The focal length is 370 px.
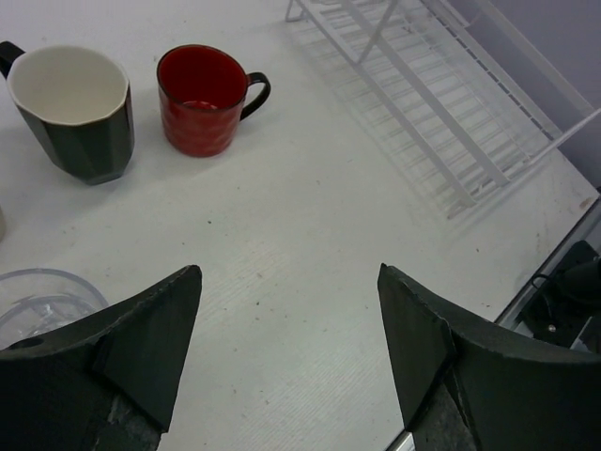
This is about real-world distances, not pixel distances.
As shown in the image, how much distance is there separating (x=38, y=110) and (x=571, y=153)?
0.821 metres

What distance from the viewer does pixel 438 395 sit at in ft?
0.305

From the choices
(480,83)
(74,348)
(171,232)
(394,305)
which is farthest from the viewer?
(480,83)

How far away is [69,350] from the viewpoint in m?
0.069

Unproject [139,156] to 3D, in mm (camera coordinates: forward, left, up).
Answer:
(399, 183, 79)

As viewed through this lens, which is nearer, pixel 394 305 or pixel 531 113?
pixel 394 305

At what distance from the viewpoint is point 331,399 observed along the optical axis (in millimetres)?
360

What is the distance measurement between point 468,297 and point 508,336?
1.377 feet

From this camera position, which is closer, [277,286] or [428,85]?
[277,286]

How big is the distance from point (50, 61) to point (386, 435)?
0.450 meters

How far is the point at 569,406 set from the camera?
0.051 meters

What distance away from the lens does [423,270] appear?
45.8 centimetres

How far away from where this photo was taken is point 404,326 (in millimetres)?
116

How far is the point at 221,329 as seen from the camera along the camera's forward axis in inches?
13.92

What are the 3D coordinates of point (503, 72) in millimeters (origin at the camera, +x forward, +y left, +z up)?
(641, -349, 275)

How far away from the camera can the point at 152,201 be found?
383 mm

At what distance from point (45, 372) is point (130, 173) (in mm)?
366

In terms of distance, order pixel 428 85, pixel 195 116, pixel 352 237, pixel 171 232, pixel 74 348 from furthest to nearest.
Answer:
pixel 428 85, pixel 352 237, pixel 171 232, pixel 195 116, pixel 74 348

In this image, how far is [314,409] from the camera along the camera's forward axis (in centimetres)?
35.1

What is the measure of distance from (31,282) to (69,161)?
4.40 inches

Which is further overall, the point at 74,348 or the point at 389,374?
the point at 389,374

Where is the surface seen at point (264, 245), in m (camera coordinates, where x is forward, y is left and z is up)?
(0.403, 0.046, -0.019)

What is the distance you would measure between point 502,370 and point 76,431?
0.269 feet
